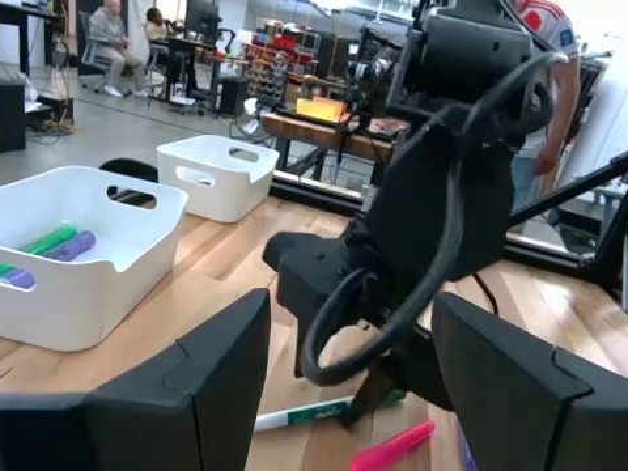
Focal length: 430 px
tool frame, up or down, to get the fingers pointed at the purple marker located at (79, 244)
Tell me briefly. It's down in the gripper's frame.
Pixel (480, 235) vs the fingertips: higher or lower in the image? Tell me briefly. In the image, pixel (480, 235) appears higher than the fingertips.
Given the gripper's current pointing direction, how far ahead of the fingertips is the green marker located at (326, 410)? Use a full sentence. The forward distance from the fingertips along the approach axis to the green marker located at (326, 410) is 157 mm.
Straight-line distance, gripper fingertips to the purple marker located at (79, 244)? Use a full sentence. Measured from the fingertips, the purple marker located at (79, 244) is 415 mm away.
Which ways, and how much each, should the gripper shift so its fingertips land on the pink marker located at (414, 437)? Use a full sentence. The fingertips will meet the pink marker located at (414, 437) after a gripper-frame move of 56 mm to the right, 186 mm down and 143 mm forward.
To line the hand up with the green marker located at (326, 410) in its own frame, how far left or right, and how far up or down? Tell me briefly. Move 8 mm to the left and 173 mm down.
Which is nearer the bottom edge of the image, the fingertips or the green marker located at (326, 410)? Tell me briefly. The green marker located at (326, 410) is nearer the bottom of the image than the fingertips.
